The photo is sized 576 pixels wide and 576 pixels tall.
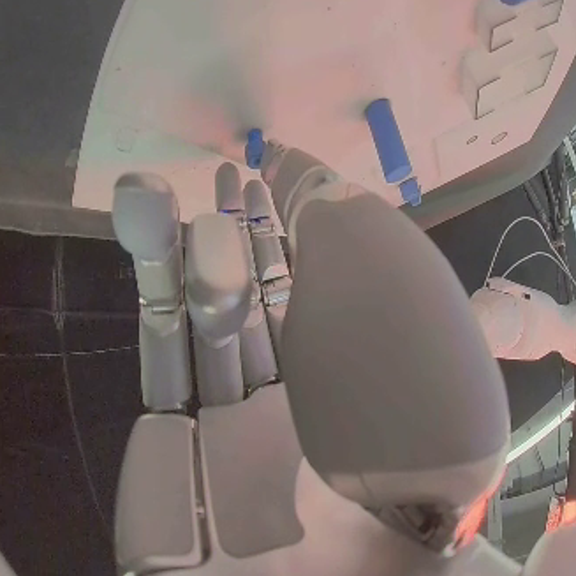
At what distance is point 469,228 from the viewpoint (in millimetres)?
591

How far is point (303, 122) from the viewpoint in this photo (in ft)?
0.426

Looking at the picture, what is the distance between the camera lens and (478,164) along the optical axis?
249 mm

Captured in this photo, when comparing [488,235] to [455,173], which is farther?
[488,235]

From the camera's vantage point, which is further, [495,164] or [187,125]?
[495,164]

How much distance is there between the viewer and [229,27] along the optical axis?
0.067 metres

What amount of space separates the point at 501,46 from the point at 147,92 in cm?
19.0

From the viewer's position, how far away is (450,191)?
0.347 metres

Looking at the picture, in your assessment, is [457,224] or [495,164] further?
[457,224]

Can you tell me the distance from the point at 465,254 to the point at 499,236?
122mm

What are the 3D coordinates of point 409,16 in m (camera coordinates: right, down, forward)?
(0.054, -0.100, 0.069)

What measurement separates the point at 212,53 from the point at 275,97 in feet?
0.134

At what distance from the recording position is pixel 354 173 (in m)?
0.214

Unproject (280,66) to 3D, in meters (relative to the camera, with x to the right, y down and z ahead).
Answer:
(-0.006, -0.081, 0.089)

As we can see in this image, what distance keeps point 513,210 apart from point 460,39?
0.733m

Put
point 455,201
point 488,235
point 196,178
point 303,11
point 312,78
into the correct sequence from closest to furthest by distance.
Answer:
point 303,11 < point 312,78 < point 196,178 < point 455,201 < point 488,235

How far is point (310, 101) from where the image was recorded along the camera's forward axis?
0.376 feet

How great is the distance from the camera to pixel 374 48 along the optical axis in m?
0.085

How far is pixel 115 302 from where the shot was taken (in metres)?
0.624

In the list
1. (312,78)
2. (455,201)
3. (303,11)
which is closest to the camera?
(303,11)

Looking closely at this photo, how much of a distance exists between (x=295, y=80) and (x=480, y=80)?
11.6cm

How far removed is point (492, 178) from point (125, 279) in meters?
0.973

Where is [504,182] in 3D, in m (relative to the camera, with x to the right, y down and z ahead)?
(0.515, -0.183, 0.387)
